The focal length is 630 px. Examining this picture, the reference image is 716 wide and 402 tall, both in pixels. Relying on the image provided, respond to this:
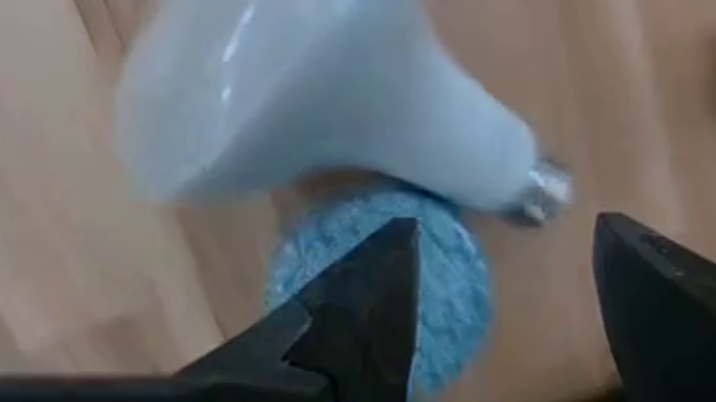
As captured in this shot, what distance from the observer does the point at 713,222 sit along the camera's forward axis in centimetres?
20.3

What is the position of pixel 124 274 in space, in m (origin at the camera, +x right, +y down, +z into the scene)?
(-0.067, 0.021, 0.200)

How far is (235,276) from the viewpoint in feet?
0.66

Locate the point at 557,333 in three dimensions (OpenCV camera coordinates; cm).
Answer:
(6.8, 4.5, 21.1)

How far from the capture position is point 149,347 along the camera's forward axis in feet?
0.68

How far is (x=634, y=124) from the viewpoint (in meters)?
0.19

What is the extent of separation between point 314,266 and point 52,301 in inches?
3.50

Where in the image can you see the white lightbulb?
(299, 52)

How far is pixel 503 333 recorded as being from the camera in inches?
8.26

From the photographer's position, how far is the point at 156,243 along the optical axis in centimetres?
19.9

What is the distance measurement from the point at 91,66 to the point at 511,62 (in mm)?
120

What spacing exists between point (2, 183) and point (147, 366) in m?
0.07

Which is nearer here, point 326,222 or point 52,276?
point 326,222

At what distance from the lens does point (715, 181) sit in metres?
0.20

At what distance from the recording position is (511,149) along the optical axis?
0.543 feet

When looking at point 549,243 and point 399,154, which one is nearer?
point 399,154

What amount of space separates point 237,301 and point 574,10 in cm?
13.7
